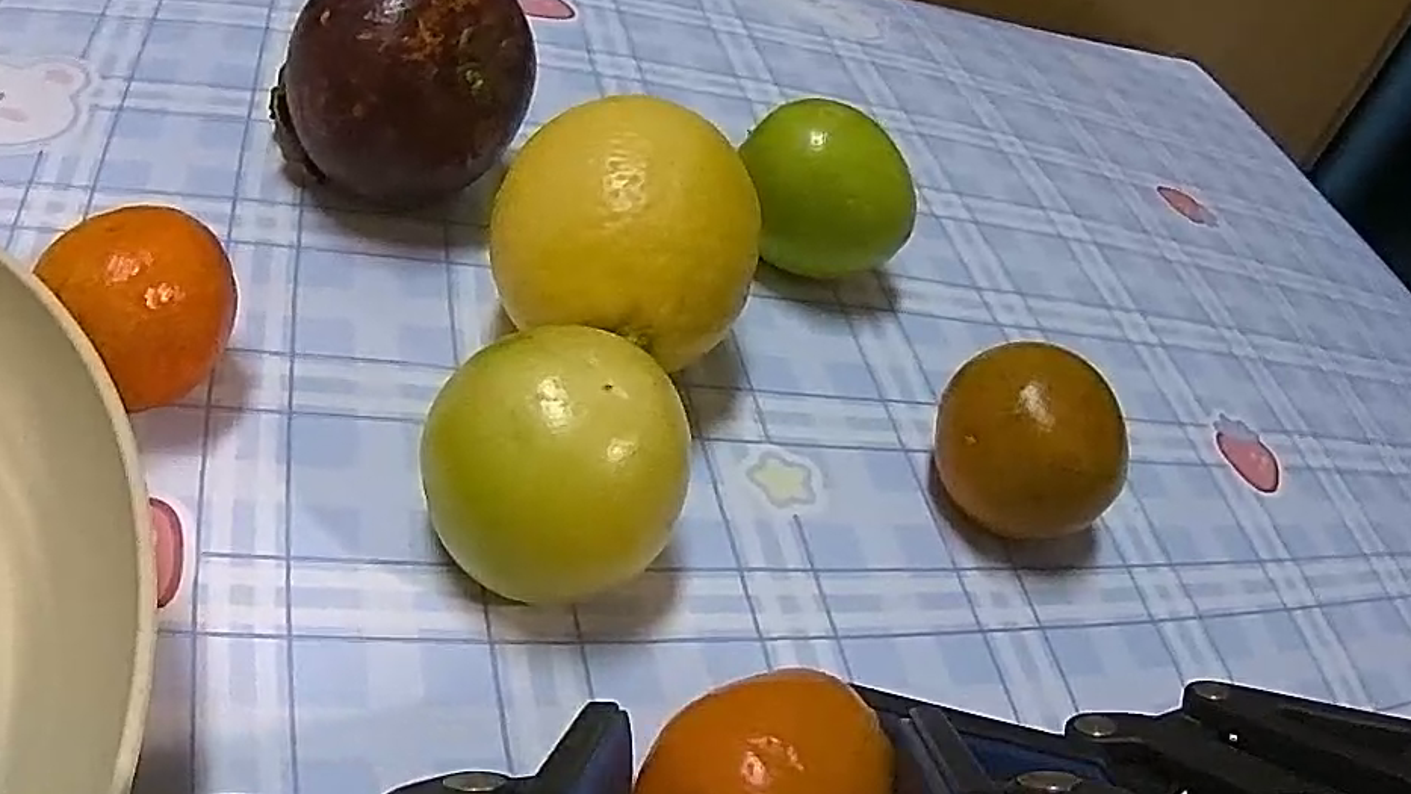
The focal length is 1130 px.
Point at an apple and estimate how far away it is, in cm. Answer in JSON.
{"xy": [554, 455], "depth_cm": 17.4}
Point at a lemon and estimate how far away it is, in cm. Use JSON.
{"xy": [629, 209], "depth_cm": 20.5}
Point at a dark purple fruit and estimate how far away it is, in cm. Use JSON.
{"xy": [403, 94], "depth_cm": 21.9}
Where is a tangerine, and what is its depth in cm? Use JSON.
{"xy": [142, 277], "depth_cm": 17.3}
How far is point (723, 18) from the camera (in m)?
0.396
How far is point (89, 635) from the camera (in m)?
0.143
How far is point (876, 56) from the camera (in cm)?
42.0
